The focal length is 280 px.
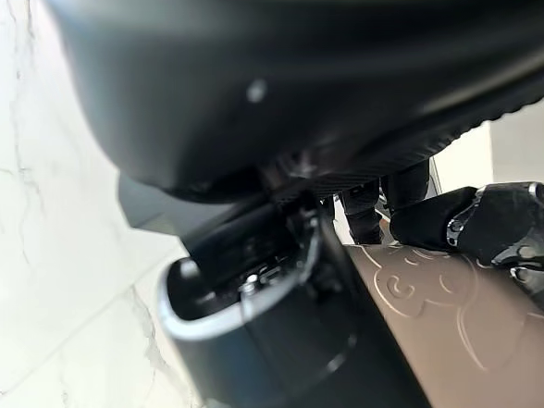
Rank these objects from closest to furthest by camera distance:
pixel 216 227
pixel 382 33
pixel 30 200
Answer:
1. pixel 382 33
2. pixel 216 227
3. pixel 30 200

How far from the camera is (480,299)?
77 mm

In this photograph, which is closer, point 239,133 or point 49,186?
point 239,133

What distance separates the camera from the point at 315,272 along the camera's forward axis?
0.215 feet

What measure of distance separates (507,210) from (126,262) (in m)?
0.517

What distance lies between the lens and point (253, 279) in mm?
72

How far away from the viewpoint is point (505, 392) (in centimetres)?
6.4

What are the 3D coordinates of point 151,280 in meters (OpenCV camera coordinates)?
(-0.213, 0.136, 0.490)

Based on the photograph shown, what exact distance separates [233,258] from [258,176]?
0.076ft

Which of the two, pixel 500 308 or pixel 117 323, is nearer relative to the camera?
pixel 500 308

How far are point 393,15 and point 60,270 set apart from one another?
547 millimetres

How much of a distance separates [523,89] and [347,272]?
59 millimetres

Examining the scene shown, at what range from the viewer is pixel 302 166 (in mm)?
70

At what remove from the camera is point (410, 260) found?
0.084 metres

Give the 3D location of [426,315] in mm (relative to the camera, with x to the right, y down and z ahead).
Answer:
(41, 29, 72)

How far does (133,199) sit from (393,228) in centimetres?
10.7

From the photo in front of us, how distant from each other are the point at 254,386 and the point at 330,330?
0.022 m

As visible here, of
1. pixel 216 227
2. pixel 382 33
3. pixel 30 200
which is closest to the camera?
pixel 382 33

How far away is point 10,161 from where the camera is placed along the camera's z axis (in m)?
0.418

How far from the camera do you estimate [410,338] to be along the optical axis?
6.8cm

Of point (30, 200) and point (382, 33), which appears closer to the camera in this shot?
point (382, 33)

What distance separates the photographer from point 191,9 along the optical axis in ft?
0.160

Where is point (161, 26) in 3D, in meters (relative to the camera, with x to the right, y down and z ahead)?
(-0.019, -0.031, 0.050)
